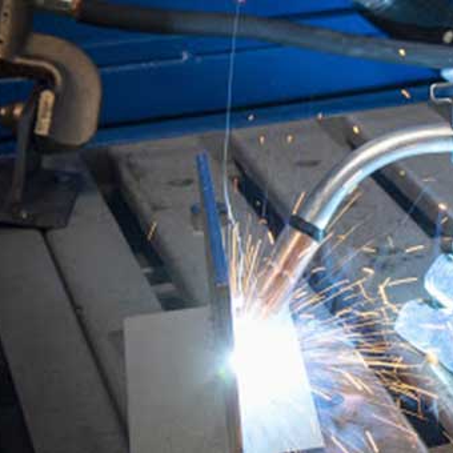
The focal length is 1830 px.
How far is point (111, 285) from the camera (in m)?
1.422
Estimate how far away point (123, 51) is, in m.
1.772
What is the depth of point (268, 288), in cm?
135.0
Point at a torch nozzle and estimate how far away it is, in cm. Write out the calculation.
Location: (332, 199)
Opposite edges: (255, 292), (447, 124)
Size in pixels = sqrt((447 - 255)**2 + (292 - 124)**2) = 255 px
Actual size ~ 19.2 cm
Depth = focal length * actual size / size in pixels = 1830 * 19.2 / 255 = 137.8 cm
